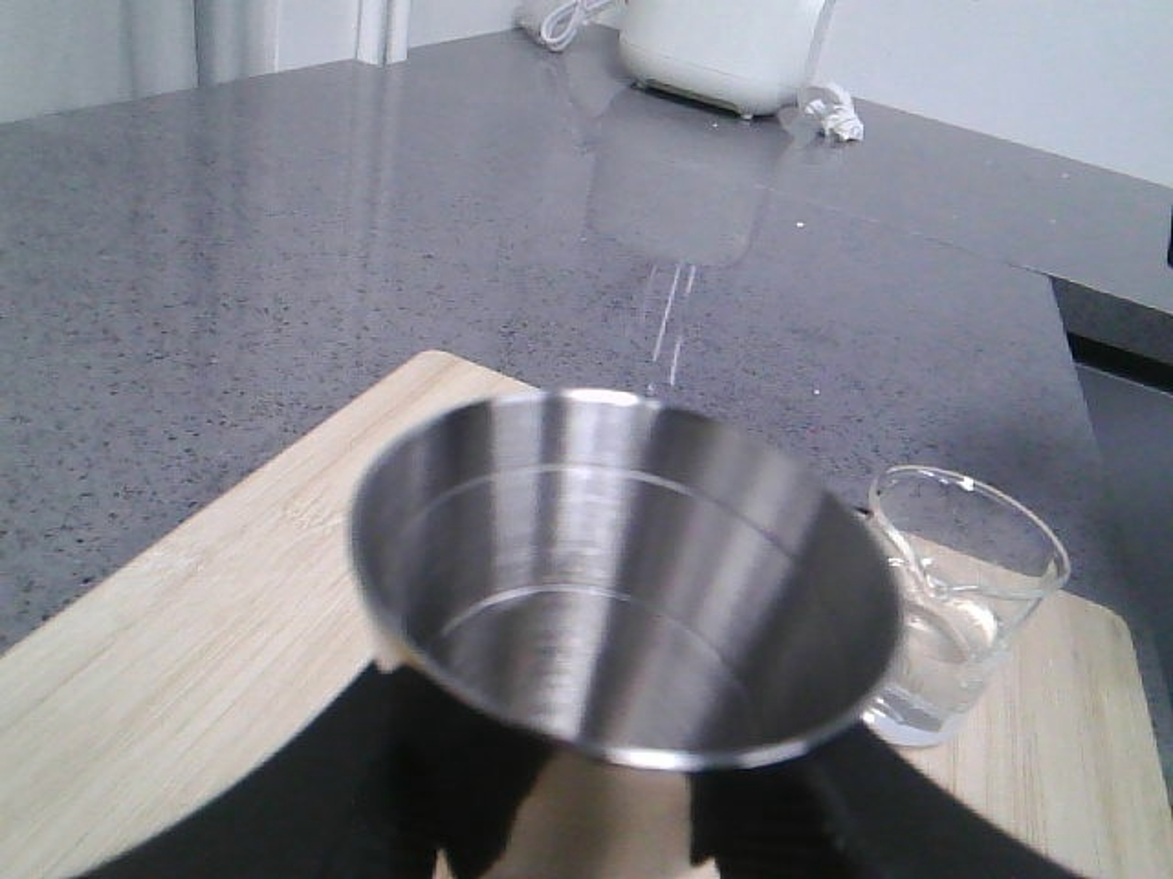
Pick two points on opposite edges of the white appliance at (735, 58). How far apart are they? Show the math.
Physical size ≈ 20.3 cm
Opposite edges: (624, 58), (814, 58)
Size in the image = 814 − 624 = 190 px
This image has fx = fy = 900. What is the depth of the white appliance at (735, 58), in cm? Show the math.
Depth = focal length × physical size ÷ size in the image = 900 × 20.3 ÷ 190 = 96.2 cm
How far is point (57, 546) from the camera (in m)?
0.261
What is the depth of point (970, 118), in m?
1.210
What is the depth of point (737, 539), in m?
0.097
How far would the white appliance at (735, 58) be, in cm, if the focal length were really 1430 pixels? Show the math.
Depth = focal length × physical size ÷ size in the image = 1430 × 20.3 ÷ 190 = 152.8 cm
